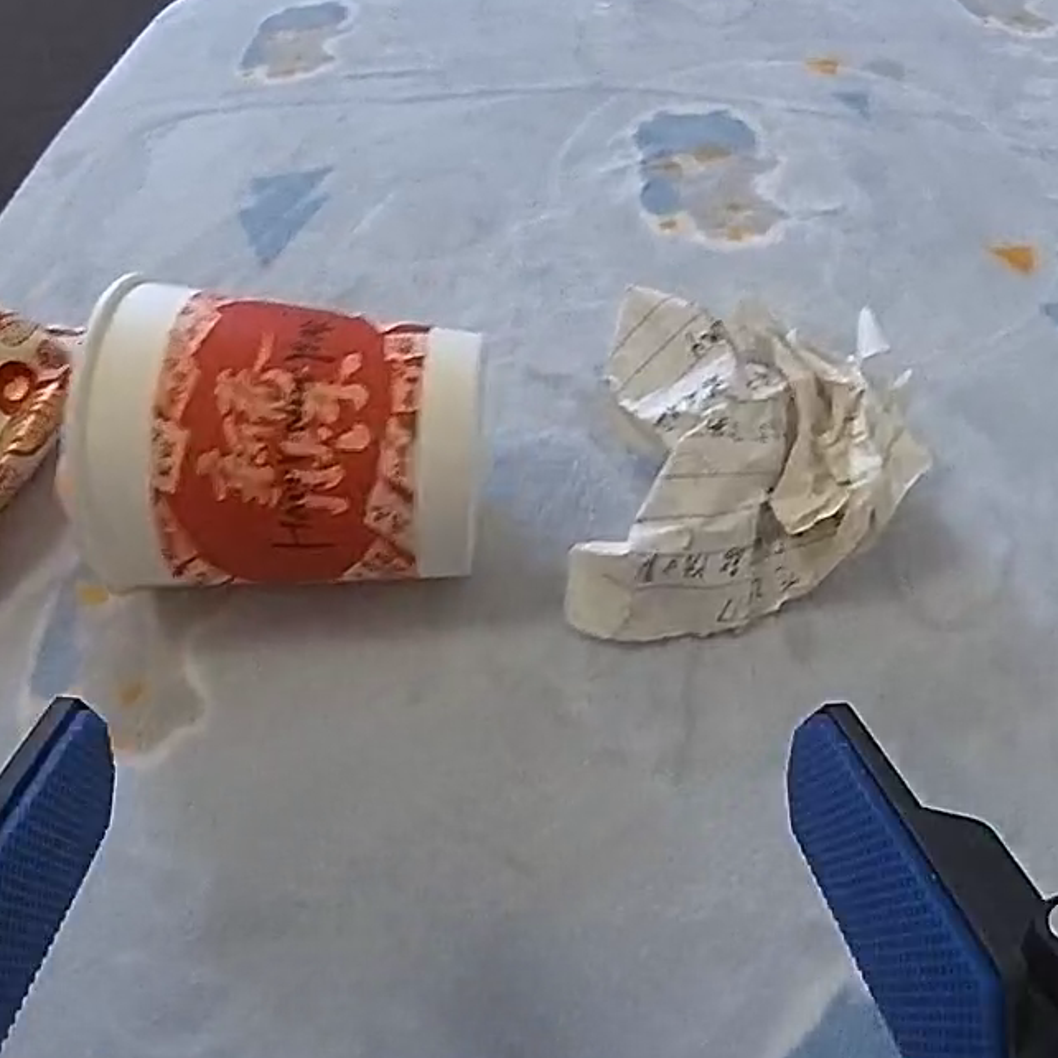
Say someone nudges the paper cup straight toward the middle of the picture. Would it slide right or left?
=> right
If the image were rotated 180 degrees, which side would the paper cup be on, right or left?
=> right
